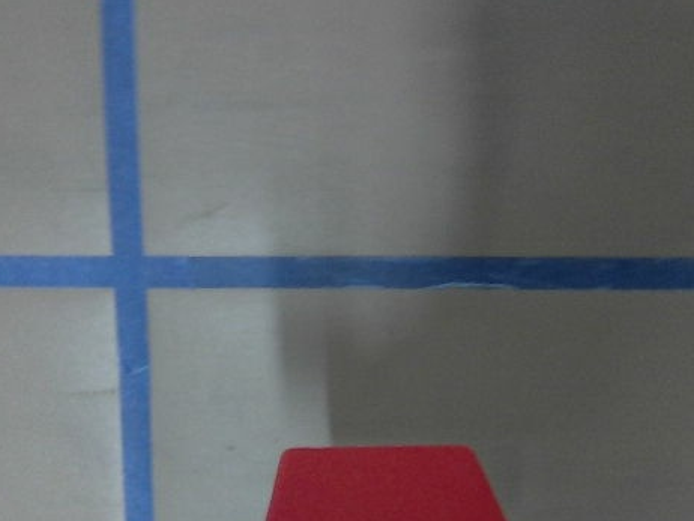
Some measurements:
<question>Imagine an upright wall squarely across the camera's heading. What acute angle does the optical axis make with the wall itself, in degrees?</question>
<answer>8°</answer>
